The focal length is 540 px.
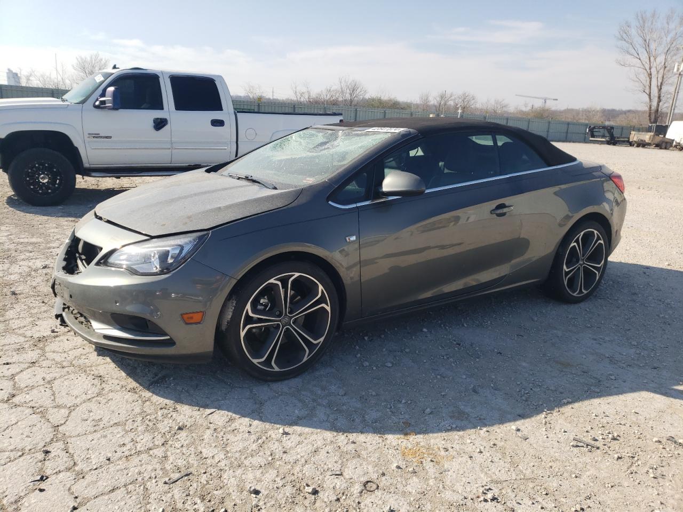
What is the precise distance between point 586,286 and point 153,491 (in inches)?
162

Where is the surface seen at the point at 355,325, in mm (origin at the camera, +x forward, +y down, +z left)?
(3695, 475, -94)

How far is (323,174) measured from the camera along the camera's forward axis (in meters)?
3.73

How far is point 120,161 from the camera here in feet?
27.9

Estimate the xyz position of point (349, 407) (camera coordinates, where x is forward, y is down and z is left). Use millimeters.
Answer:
(3168, 892, -46)

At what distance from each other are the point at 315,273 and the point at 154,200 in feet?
4.23

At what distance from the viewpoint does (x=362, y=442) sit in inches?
112

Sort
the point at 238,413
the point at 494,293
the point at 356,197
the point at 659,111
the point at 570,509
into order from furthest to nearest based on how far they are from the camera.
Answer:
the point at 659,111 → the point at 494,293 → the point at 356,197 → the point at 238,413 → the point at 570,509

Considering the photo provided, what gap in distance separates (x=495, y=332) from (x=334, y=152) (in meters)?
1.91

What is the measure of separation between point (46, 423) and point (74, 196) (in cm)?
732

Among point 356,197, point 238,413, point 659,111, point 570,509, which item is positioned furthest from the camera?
point 659,111

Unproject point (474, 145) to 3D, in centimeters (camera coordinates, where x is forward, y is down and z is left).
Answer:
(431, -88, -106)

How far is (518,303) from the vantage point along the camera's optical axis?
16.1 feet

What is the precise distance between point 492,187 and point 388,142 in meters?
0.95

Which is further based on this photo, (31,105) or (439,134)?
(31,105)

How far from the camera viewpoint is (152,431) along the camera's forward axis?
2.85 m

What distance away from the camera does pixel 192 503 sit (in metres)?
2.36

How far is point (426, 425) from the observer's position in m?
3.02

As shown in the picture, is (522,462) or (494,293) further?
(494,293)

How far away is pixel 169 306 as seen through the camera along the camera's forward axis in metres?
3.00

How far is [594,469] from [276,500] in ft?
5.21

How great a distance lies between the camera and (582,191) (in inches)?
186

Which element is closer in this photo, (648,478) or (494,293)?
(648,478)
